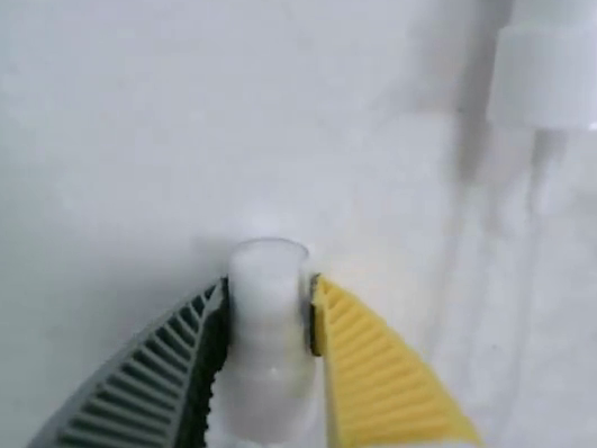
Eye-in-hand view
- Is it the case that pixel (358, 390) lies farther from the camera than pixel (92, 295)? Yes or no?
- No.
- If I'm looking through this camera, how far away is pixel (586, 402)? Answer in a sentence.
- Pixel (586, 402) is at a depth of 15.4cm.
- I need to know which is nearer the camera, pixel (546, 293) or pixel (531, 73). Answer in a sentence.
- Of pixel (546, 293) and pixel (531, 73), the one in front from the camera's view is pixel (531, 73).
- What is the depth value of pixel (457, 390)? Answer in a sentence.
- Pixel (457, 390) is at a depth of 15.7cm.
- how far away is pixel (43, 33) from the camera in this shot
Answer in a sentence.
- Seen from the camera, pixel (43, 33) lies at a depth of 12.0cm.
